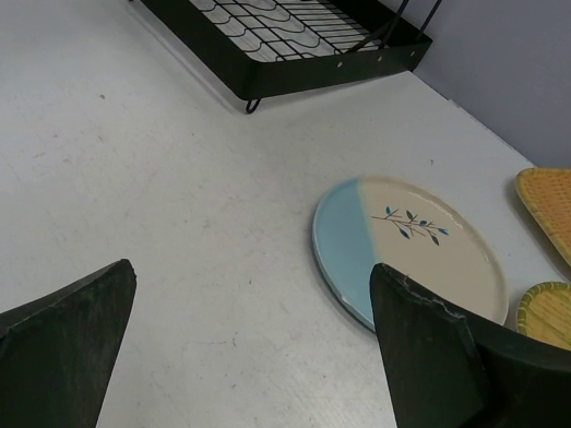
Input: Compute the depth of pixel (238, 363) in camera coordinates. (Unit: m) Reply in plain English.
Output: Along the camera's viewing axis, pixel (238, 363) is 0.313m out.
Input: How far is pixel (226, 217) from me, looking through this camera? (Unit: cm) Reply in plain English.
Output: From the lens, pixel (226, 217) is about 40.0cm away.
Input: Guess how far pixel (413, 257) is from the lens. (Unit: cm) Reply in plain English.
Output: The camera sees pixel (413, 257) at a depth of 43.2cm.
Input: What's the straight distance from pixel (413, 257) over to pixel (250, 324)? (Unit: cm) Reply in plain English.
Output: The distance of pixel (413, 257) from pixel (250, 324) is about 18.8cm.
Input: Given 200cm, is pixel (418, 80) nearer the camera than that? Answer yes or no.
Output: Yes.
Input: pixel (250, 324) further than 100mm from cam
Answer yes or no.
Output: Yes.
